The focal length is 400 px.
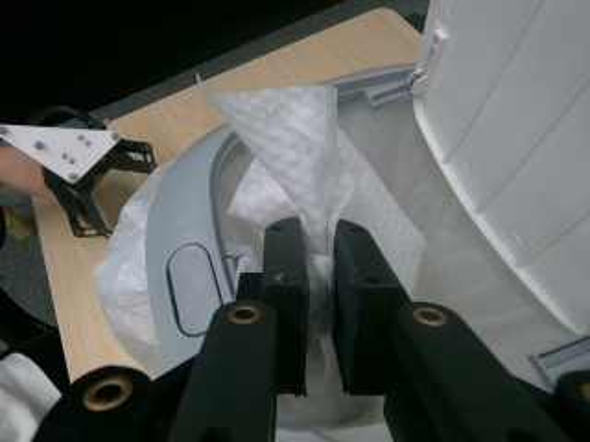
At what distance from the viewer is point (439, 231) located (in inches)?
10.23

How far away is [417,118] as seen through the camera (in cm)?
23.1

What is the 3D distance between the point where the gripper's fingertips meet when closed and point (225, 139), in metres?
0.114

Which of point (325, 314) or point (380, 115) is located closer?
point (325, 314)

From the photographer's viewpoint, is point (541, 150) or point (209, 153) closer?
point (541, 150)

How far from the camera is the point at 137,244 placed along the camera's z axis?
0.196 meters

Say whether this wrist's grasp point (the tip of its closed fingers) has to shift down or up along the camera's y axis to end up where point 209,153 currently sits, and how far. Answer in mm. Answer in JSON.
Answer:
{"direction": "up", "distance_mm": 41}

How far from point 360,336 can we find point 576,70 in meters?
0.132

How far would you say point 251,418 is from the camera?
0.155 feet

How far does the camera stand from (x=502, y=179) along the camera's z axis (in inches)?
7.44

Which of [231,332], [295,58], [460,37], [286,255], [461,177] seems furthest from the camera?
[295,58]

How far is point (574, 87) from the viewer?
146mm

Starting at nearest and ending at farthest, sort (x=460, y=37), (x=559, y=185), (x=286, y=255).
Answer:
(x=286, y=255) → (x=559, y=185) → (x=460, y=37)

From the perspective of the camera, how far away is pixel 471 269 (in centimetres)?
24.4

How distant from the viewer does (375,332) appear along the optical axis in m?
0.074

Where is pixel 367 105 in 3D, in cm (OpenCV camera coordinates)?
(4.1, -6.5, 22.8)

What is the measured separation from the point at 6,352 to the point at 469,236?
0.624 metres

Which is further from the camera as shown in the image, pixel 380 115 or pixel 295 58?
pixel 295 58

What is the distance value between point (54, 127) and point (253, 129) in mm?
305

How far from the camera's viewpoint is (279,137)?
11.4 centimetres

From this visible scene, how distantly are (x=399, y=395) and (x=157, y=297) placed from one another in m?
0.129

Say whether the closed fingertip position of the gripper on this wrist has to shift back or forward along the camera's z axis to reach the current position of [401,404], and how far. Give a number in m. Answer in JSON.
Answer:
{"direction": "back", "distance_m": 0.043}

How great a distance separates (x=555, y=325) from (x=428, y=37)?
0.491ft

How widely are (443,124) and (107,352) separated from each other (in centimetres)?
38.3

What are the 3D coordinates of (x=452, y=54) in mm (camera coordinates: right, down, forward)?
(76, -81, 197)

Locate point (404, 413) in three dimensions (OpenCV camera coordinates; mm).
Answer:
(18, 32, 68)

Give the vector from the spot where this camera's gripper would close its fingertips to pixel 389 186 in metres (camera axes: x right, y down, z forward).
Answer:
(0.058, -0.028, 0.146)
